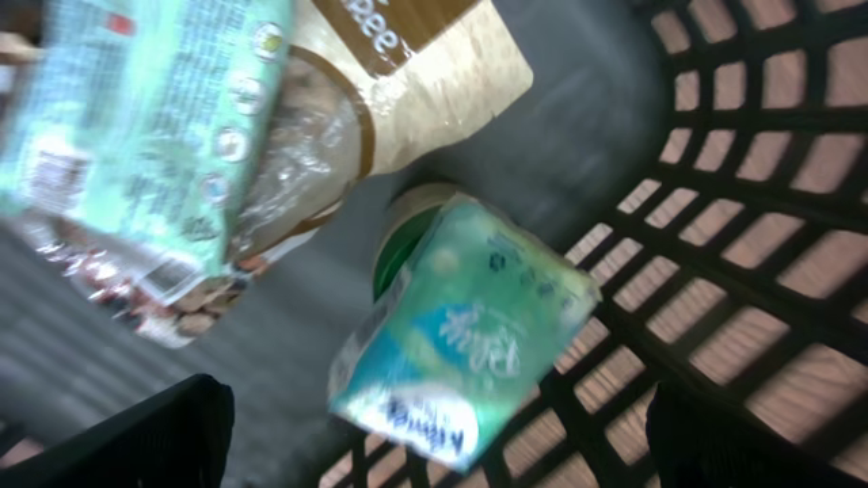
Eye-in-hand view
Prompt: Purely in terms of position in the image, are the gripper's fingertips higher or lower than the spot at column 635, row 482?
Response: Higher.

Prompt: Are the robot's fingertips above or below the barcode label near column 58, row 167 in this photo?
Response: Below.

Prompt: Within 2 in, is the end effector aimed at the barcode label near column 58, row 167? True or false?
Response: False.

